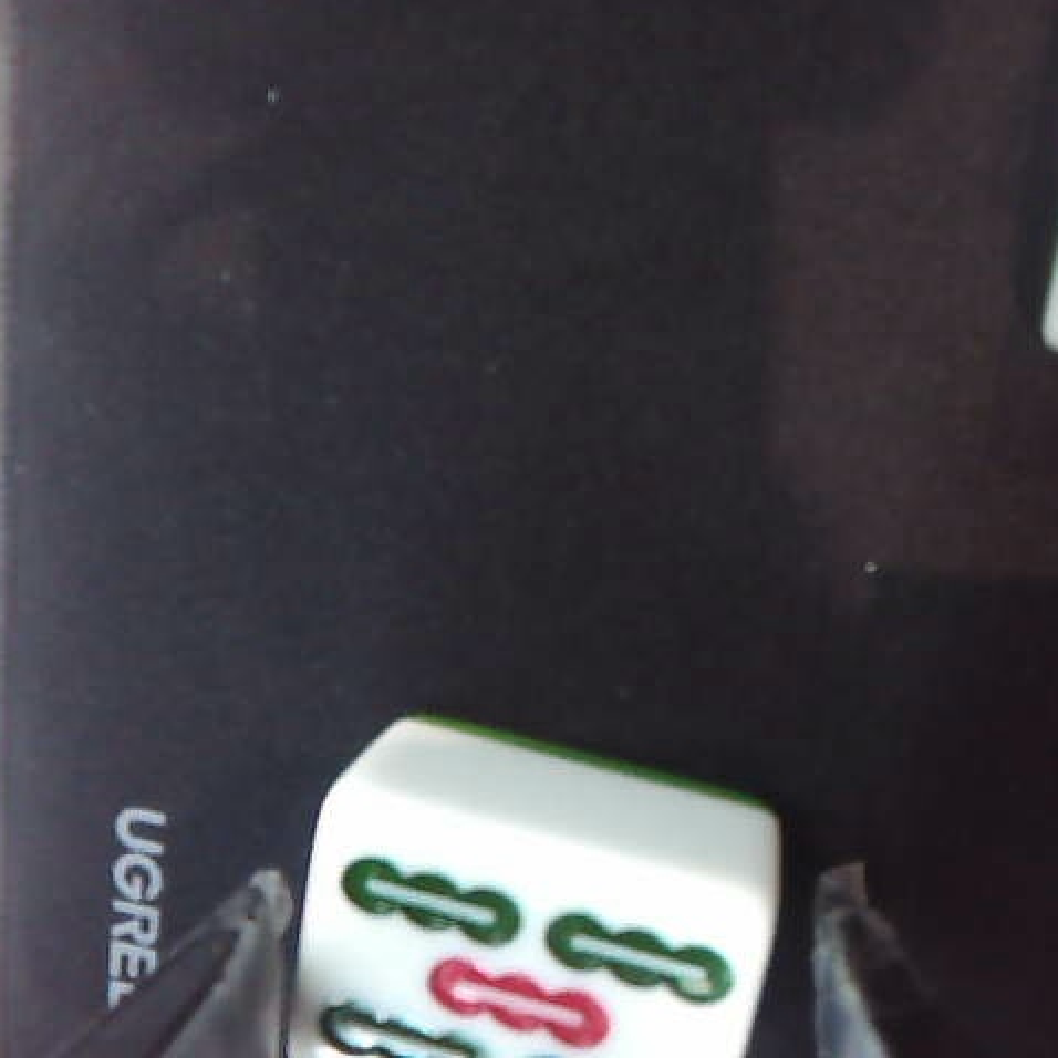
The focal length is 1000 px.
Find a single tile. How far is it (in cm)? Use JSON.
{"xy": [543, 913], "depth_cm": 9.2}
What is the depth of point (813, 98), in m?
0.096
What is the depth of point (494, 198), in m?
0.103
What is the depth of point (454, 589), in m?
0.112
